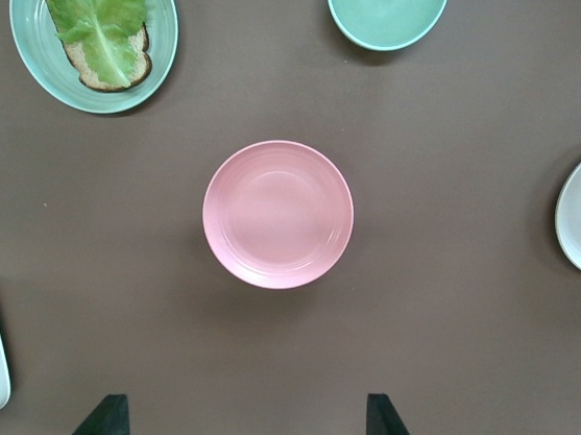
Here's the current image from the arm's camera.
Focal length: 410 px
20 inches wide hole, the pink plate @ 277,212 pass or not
yes

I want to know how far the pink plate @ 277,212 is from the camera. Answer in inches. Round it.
Somewhere near 22 inches.

